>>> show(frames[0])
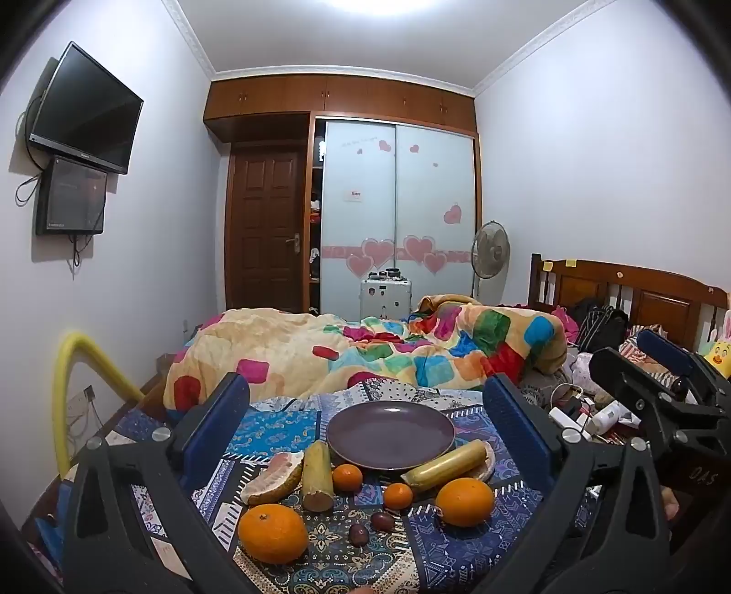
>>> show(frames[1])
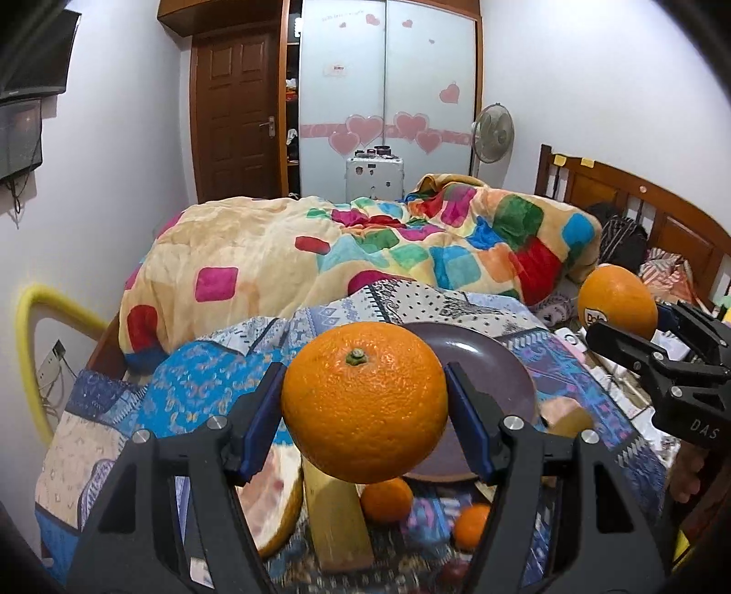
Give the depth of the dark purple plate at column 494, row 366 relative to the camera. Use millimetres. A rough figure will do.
270 mm
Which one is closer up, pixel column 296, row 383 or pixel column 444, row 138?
pixel column 296, row 383
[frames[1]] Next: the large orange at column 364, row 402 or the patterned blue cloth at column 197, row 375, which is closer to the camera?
the large orange
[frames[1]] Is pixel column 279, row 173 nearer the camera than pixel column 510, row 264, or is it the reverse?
pixel column 510, row 264
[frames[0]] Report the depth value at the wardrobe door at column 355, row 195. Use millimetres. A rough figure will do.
2220 mm
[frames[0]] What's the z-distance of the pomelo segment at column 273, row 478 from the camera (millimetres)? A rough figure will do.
273 mm
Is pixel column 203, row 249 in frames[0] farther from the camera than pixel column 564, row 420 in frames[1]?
yes
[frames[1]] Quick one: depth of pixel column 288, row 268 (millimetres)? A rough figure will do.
534 mm
